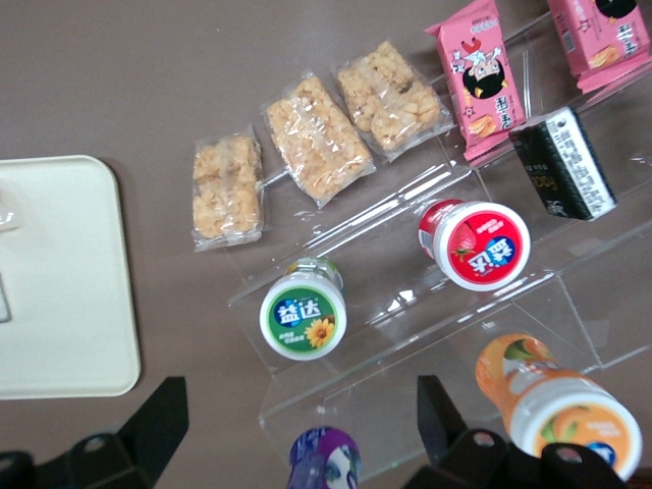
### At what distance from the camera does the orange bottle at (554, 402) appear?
18.6cm

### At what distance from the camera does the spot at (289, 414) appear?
28.0cm

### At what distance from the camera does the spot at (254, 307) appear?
41.9cm

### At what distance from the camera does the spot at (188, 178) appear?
41.1cm

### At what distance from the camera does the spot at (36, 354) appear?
44.6cm

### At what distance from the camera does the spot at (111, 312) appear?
43.4cm

